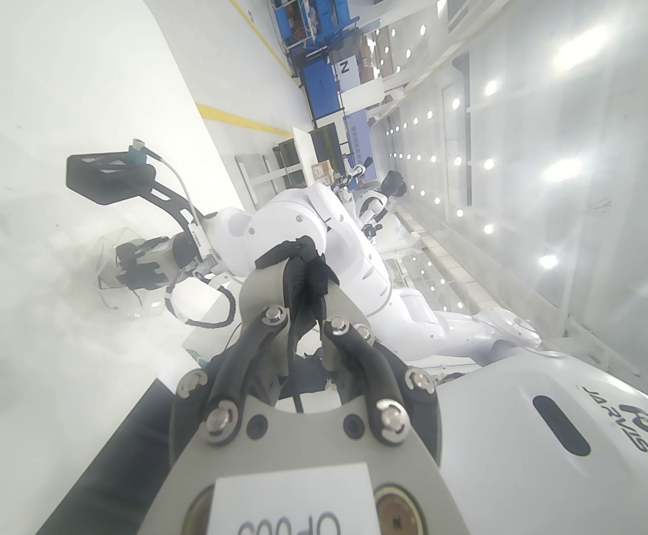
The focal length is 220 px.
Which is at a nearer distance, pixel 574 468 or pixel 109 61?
pixel 574 468

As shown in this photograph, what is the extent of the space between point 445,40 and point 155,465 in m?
6.87

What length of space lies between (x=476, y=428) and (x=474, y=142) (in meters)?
6.08

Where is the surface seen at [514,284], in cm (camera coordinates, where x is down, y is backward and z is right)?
(38.4, -464.3, 416.7)

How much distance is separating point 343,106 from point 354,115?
0.34m

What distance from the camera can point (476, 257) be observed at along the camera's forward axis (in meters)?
5.42

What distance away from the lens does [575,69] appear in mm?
3095

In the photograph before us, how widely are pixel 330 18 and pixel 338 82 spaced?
1.15 meters

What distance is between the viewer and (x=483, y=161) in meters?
4.64

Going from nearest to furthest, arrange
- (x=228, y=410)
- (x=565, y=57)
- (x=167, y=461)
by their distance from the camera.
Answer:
(x=228, y=410) → (x=167, y=461) → (x=565, y=57)

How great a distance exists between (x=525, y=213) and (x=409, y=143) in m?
3.35

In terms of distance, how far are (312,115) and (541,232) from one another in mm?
5401

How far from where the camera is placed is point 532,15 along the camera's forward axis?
11.010 feet

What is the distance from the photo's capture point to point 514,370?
1.208ft

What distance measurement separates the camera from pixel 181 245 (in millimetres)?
245

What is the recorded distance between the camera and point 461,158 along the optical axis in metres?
5.11

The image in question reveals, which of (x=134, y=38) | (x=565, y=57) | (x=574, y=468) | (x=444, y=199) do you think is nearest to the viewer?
(x=574, y=468)

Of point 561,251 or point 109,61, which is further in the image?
point 561,251

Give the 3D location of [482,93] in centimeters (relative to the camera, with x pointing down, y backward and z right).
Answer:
(-327.3, -429.9, 325.2)

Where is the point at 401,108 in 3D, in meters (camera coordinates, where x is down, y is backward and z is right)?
(-4.172, -5.992, 2.371)

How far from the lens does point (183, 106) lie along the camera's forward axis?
1.703 feet

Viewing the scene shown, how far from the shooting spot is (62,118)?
0.29 meters
